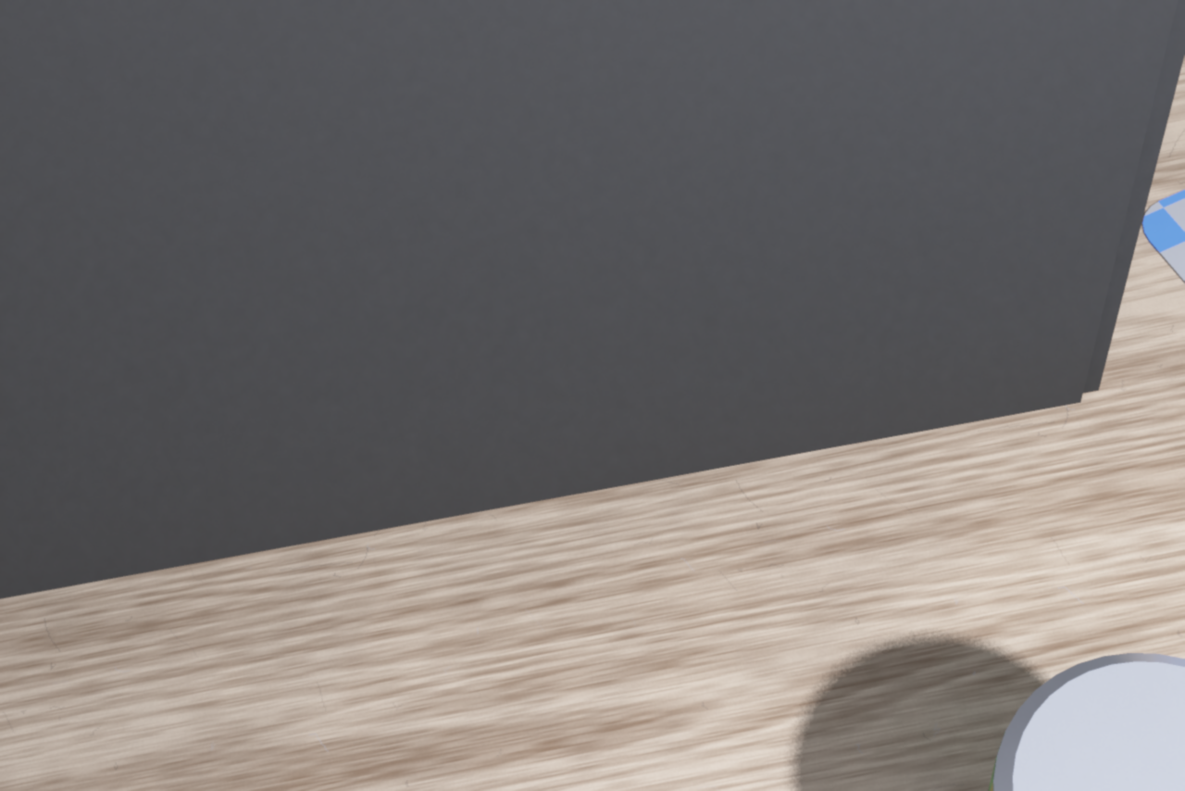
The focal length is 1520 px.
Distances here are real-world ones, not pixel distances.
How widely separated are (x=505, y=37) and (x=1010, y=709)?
0.263 m

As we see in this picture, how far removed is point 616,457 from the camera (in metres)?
0.520

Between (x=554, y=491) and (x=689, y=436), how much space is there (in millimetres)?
53

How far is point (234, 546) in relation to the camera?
537 mm

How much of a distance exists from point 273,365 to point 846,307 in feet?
0.571

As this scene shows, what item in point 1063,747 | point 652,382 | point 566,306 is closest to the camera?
point 1063,747

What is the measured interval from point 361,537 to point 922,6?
10.89 inches

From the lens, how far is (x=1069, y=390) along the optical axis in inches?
20.56

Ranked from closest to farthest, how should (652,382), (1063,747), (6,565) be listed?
1. (1063,747)
2. (652,382)
3. (6,565)

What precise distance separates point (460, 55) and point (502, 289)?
9.1 centimetres

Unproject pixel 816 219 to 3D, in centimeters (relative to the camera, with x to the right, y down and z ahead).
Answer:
(6.3, -5.0, 42.9)

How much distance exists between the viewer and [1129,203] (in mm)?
447

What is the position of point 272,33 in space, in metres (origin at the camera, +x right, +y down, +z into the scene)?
(-0.073, -0.083, 0.349)

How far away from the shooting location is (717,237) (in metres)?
0.430

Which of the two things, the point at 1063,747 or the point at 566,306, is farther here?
the point at 566,306

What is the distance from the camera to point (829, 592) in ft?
1.652

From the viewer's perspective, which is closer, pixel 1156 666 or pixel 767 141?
pixel 1156 666

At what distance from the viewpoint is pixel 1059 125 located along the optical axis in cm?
40.9

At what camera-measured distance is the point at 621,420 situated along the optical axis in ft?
1.647

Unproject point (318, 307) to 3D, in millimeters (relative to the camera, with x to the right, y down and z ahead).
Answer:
(-78, -25, 433)

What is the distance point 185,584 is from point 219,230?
18.3 cm

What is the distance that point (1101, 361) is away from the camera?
20.32 inches

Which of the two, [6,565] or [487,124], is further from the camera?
[6,565]
